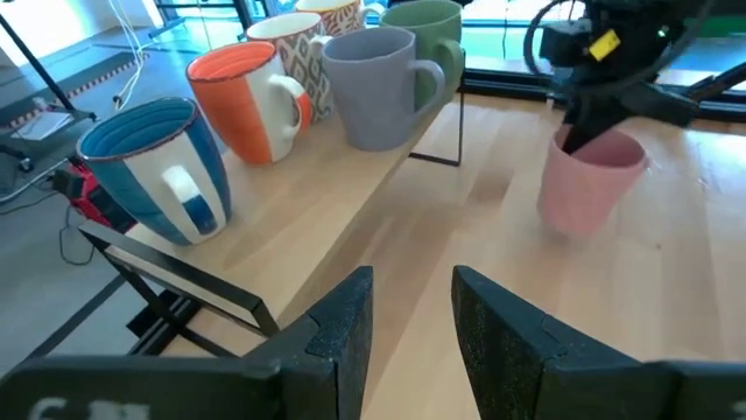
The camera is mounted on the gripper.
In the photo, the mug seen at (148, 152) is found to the left of the gripper.
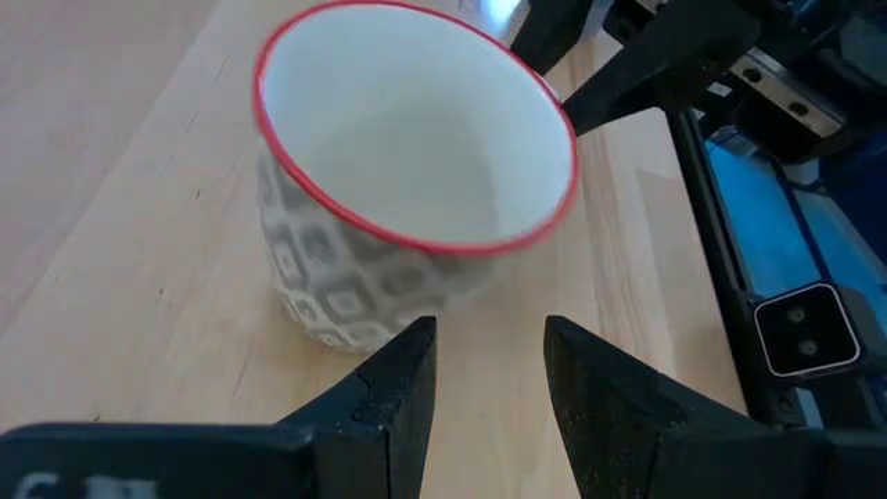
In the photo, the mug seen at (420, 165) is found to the left of the gripper.
